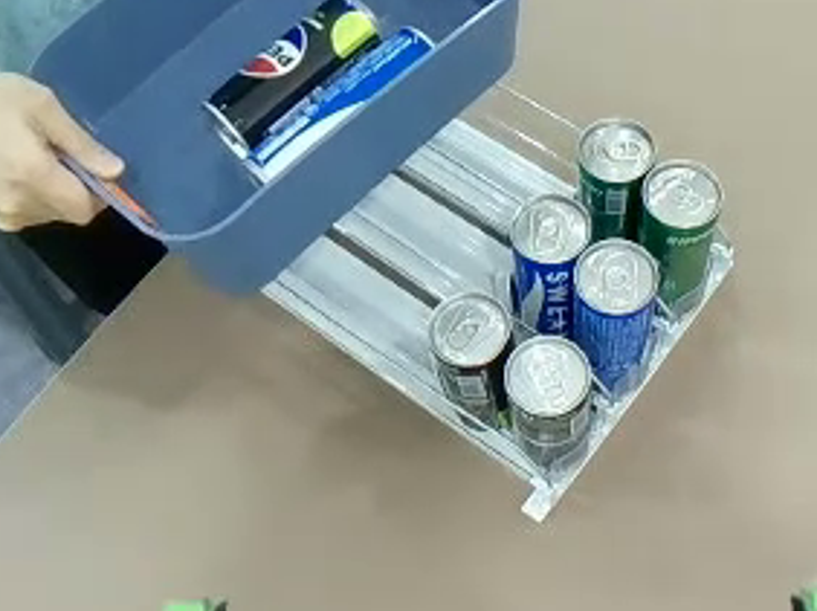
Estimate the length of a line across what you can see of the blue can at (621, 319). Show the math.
Actual size ≈ 4.9 cm
Edge pixels: (575, 319), (653, 319)
Size in the image = 653 − 575 = 78 px
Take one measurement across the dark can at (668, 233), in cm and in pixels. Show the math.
Actual size ≈ 4.6 cm
Edge pixels: (641, 233), (714, 233)
Size in the image = 714 − 641 = 73 px
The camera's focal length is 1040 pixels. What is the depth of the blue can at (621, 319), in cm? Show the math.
Depth = focal length × actual size / size in the image = 1040 × 4.9 / 78 = 65.3 cm
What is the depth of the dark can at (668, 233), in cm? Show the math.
Depth = focal length × actual size / size in the image = 1040 × 4.6 / 73 = 65.5 cm
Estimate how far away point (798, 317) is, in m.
0.76
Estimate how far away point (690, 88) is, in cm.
86.6
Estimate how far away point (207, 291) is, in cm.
79.9
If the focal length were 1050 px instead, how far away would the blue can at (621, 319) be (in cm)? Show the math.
Depth = focal length × actual size / size in the image = 1050 × 4.9 / 78 = 66.0 cm
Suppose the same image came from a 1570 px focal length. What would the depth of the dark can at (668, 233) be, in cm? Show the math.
Depth = focal length × actual size / size in the image = 1570 × 4.6 / 73 = 98.9 cm
